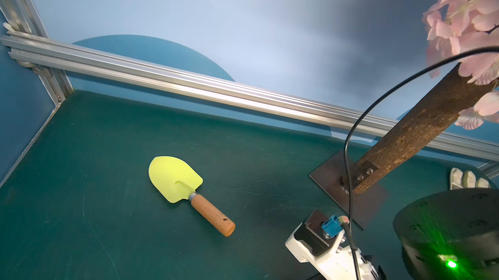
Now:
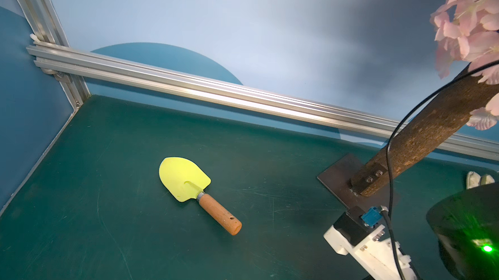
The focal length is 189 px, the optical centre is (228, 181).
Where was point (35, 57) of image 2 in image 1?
[9, 48]
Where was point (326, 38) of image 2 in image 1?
[318, 35]
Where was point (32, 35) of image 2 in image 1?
[5, 24]
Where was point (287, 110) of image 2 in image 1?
[279, 108]
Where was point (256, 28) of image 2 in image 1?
[248, 22]
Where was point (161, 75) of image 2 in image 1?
[148, 70]
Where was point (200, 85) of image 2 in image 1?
[191, 81]
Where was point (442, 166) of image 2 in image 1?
[427, 162]
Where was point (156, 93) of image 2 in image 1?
[144, 88]
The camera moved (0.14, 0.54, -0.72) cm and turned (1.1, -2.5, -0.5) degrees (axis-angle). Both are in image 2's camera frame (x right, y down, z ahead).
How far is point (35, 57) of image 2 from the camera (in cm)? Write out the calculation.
Match in image 1: (9, 48)
Lens distortion: small, but non-square pixels can throw off triangulation
Depth ≈ 32.9 cm
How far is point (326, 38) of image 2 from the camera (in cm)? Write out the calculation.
Match in image 1: (318, 35)
Lens distortion: small, but non-square pixels can throw off triangulation
Depth ≈ 34.2 cm
